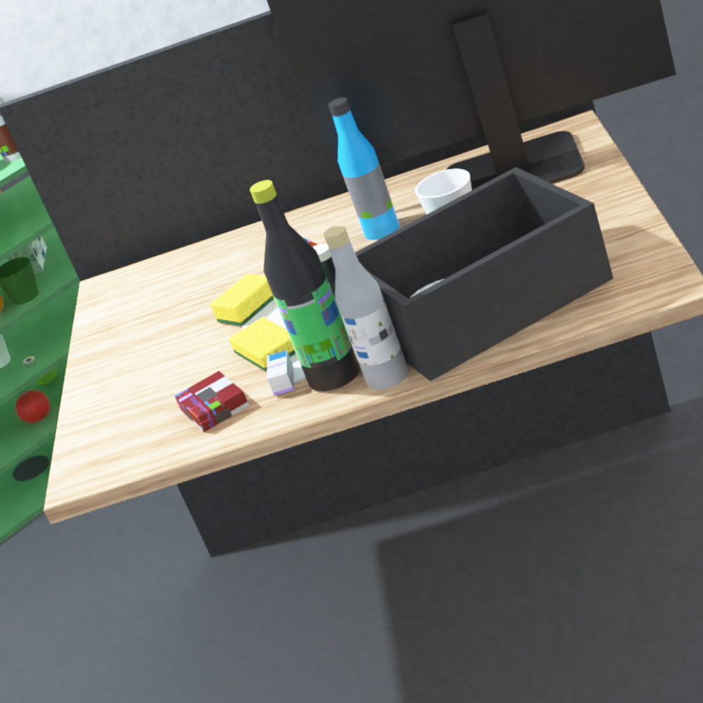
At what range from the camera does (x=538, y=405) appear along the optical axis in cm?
284.3

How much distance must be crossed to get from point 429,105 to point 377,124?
89mm

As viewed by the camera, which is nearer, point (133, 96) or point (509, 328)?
point (509, 328)

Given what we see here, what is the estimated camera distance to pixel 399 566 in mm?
2740

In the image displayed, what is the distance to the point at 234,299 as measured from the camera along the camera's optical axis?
7.366 ft

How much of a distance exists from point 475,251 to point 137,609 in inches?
45.96

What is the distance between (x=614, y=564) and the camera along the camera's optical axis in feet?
8.405

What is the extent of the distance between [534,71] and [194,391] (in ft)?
2.462

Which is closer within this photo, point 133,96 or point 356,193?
point 356,193

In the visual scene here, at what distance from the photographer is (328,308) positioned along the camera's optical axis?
195.2 cm

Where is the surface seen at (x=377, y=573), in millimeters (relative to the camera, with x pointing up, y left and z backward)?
(-415, -49, -2745)

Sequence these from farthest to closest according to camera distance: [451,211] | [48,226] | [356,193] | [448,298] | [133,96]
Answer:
[48,226] > [133,96] > [356,193] > [451,211] > [448,298]

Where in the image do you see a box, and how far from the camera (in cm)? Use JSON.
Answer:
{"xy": [211, 401], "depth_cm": 203.1}

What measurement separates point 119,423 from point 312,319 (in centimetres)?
36.1

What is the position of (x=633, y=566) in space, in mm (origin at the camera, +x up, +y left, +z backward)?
(-373, -489, -2540)

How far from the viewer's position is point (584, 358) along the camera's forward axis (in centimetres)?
279.9

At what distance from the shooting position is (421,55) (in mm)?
2287

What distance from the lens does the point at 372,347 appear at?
1.932m

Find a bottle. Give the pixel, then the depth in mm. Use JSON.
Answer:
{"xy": [365, 315], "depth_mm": 1907}
